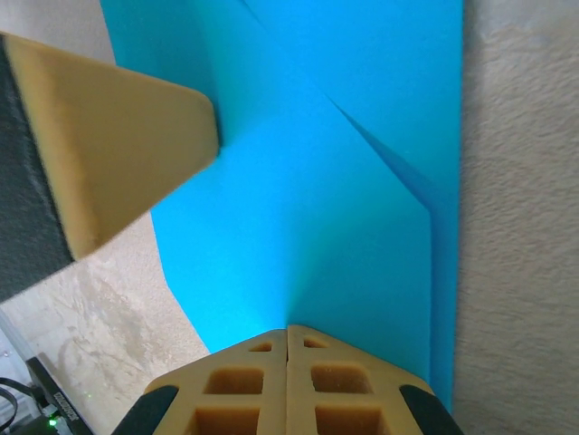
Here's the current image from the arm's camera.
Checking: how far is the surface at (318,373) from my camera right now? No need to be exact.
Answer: 7 cm.
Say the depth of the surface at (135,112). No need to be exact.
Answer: 6 cm.
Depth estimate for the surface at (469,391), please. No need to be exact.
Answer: 7 cm.
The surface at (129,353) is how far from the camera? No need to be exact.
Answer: 19 cm.
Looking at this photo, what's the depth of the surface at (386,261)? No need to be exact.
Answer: 7 cm.
